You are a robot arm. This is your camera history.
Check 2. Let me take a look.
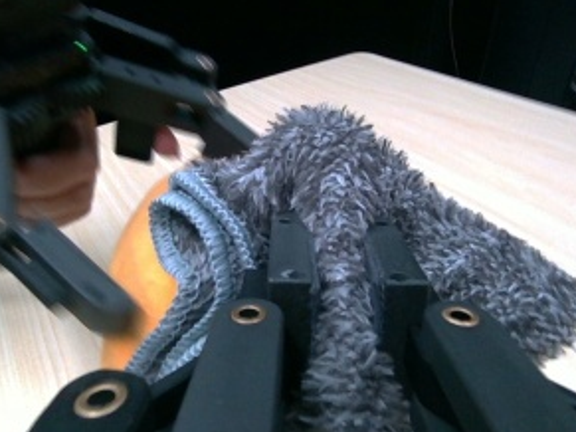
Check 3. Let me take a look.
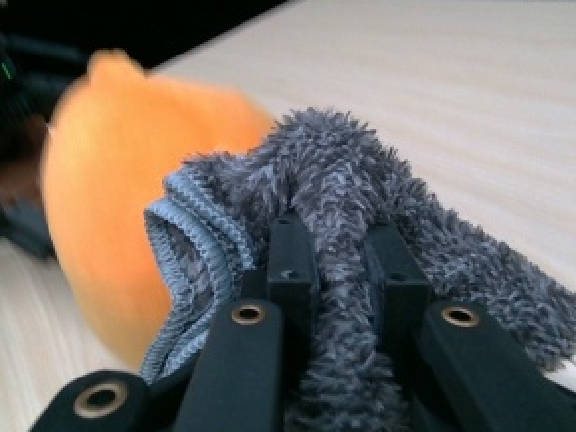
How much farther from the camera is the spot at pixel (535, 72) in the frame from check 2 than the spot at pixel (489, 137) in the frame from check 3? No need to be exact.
1048 mm
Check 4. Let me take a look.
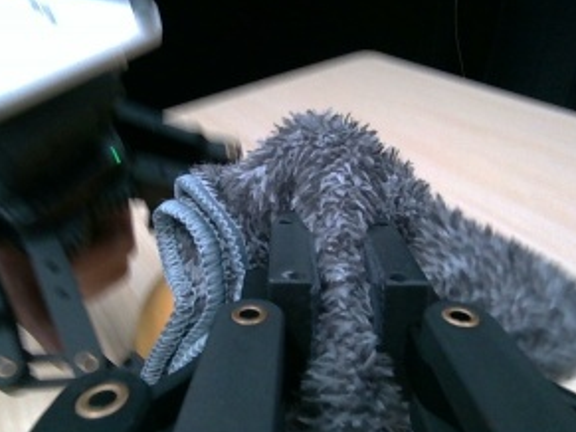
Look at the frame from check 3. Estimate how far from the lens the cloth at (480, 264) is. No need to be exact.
98 mm
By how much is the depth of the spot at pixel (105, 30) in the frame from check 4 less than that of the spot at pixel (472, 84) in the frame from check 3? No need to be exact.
238 mm
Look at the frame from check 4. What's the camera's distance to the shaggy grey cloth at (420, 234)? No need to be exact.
98 mm
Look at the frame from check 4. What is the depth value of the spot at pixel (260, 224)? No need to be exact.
99 mm
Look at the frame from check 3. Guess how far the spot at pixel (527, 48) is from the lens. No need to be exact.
375 mm
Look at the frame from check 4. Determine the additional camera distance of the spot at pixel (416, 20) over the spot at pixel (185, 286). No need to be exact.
1254 mm
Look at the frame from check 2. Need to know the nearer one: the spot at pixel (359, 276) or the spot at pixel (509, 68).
The spot at pixel (359, 276)
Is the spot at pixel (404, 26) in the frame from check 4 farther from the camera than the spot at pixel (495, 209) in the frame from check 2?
Yes
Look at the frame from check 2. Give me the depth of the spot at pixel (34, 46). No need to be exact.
144 mm
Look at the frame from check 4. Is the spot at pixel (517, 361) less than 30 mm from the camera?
No
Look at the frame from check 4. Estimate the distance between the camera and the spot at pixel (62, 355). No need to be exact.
131 mm
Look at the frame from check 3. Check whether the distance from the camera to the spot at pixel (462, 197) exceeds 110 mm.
Yes
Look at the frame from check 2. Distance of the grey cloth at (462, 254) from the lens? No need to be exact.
97 mm
